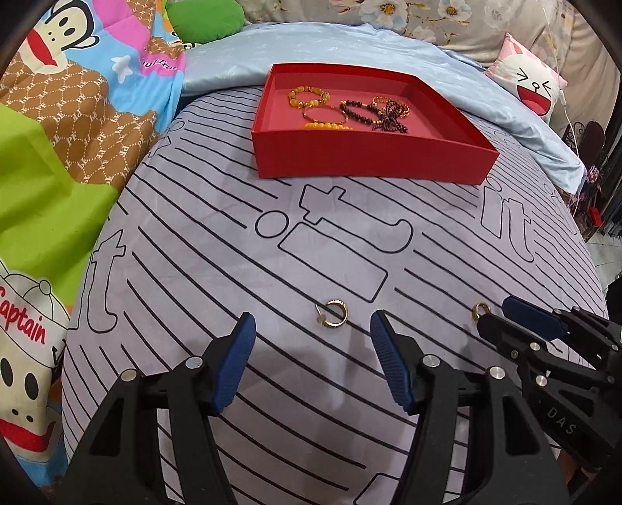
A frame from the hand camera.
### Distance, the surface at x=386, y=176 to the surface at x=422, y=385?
18.4 cm

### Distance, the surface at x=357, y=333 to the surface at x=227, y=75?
40.7 cm

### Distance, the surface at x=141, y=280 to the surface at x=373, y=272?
17.0 cm

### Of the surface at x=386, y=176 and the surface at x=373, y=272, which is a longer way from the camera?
The surface at x=386, y=176

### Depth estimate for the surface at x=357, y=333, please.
13.7 cm

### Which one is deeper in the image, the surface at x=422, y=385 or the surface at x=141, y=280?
The surface at x=141, y=280

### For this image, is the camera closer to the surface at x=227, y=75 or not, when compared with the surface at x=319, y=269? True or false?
False

